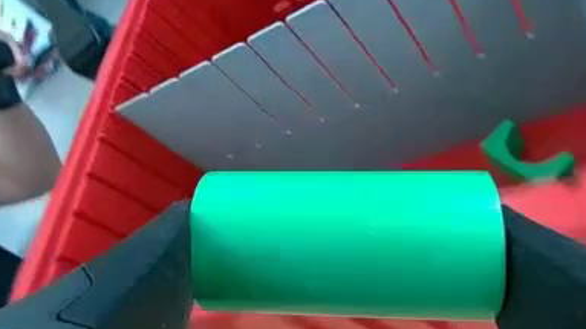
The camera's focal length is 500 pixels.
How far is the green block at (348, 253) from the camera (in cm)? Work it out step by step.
True span ≈ 2.9 cm
Edge pixels: (348, 172), (348, 317)
Span in the image = 317 - 172 = 145 px
Distance = focal length * true span / span in the image = 500 * 2.9 / 145 = 10.0 cm
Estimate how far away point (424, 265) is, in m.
0.090
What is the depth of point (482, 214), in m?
0.092
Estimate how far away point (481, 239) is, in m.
0.090
